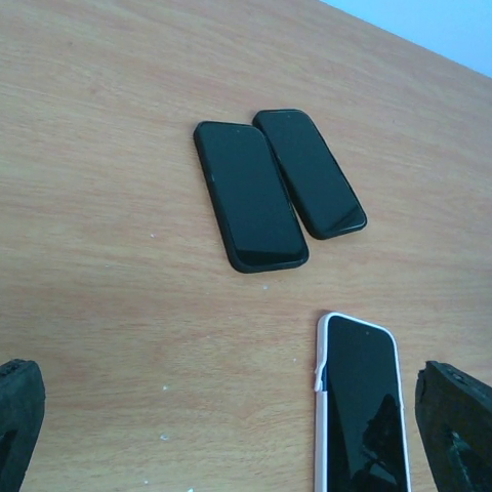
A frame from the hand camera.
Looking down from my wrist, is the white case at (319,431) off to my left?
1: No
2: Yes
1

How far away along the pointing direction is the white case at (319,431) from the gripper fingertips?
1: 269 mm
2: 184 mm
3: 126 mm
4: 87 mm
3

